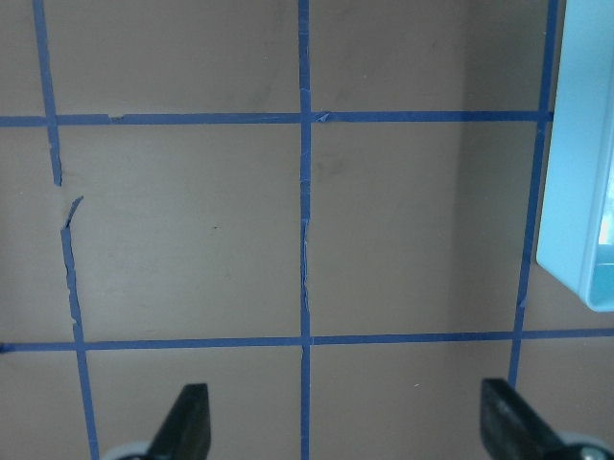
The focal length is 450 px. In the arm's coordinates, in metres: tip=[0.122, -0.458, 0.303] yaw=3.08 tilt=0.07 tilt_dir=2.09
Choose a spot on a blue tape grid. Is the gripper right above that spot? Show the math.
Blue tape grid: at (305, 117)
Going straight down, the gripper lands at: (309, 235)
Gap right in the picture ≈ -0.002 m
Gap up in the picture ≈ 0.120 m
Picture right, in the arm's axes = (cos(yaw), sin(yaw)) = (cos(3.08), sin(3.08)) = (-0.998, 0.062)
Picture up, in the arm's axes = (-sin(yaw), cos(yaw)) = (-0.062, -0.998)
Move = gap right × picture right + gap up × picture up = -0.002 × (-0.998, 0.062) + 0.120 × (-0.062, -0.998) = (-0.005, -0.120) m
Goal = tip + move = (0.122, -0.458) + (-0.005, -0.120) = (0.117, -0.578) m
Length of the move = √((-0.005)² + (-0.120)²) = 0.120 m
Lined up (within 0.02 m)? 0.120 ≥ 0.02, so no
